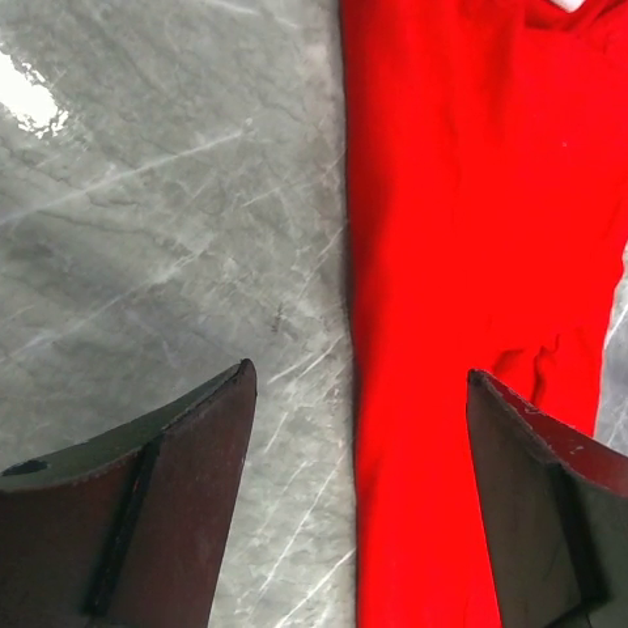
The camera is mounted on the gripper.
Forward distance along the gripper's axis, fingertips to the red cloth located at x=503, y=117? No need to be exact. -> 15 cm
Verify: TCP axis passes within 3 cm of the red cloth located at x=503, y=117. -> nope
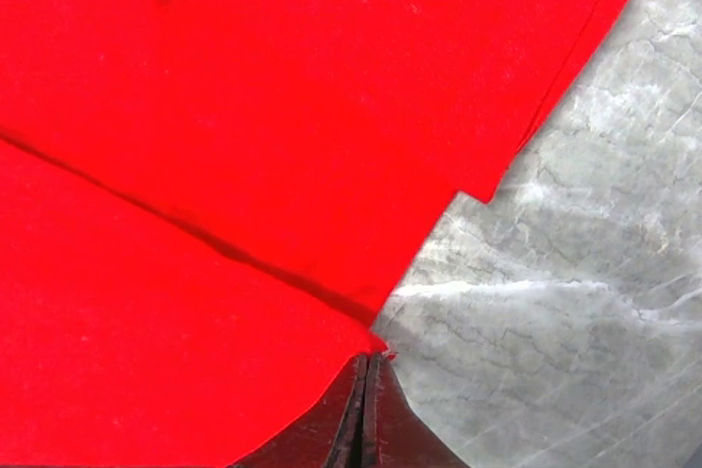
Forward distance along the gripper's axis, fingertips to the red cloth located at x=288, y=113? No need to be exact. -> 5 cm
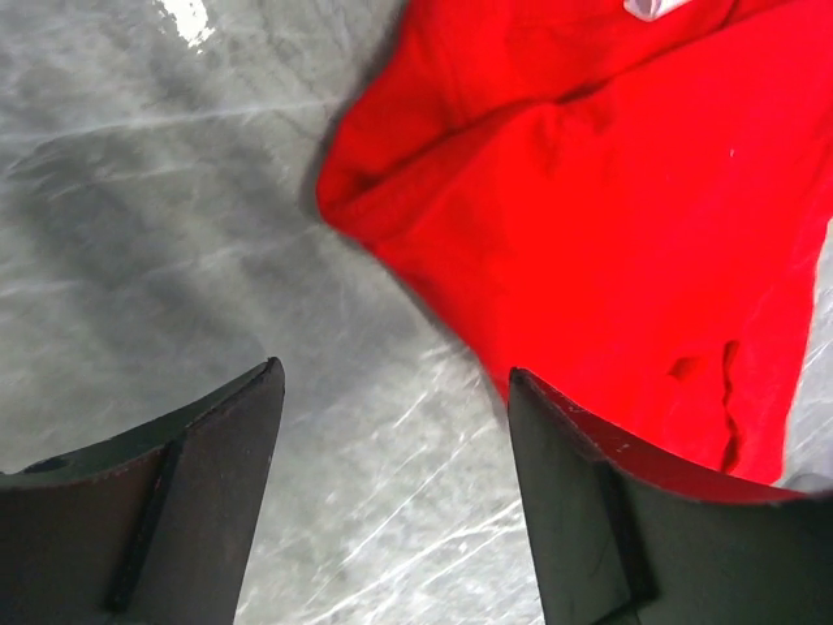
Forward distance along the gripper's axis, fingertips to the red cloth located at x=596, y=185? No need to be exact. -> 8 cm
